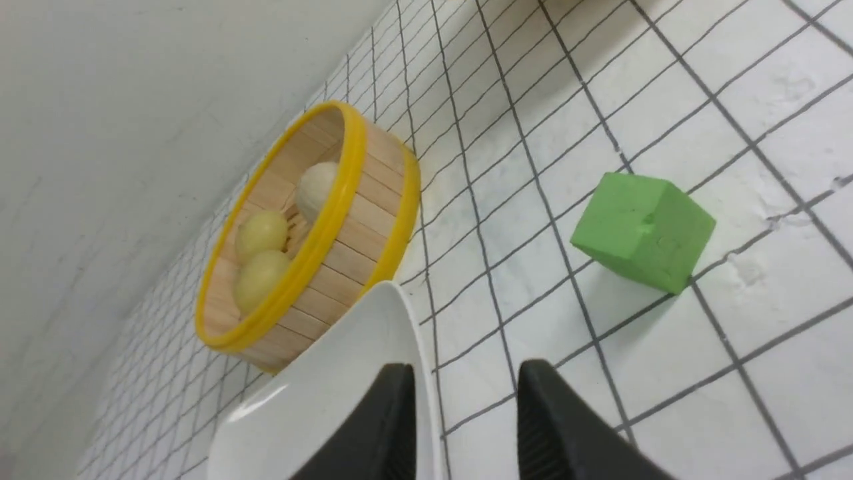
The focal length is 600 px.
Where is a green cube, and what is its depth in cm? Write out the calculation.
Pixel: (644, 229)
Edges: (589, 201), (699, 255)
Apparent size = sqrt((699 - 589)^2 + (255 - 201)^2) = 123 px
Physical size ≈ 4.8 cm
Depth = focal length * physical size / apparent size = 600 * 4.8 / 123 = 23.4 cm
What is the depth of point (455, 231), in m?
0.398
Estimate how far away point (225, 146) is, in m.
0.901
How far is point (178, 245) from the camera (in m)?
1.013
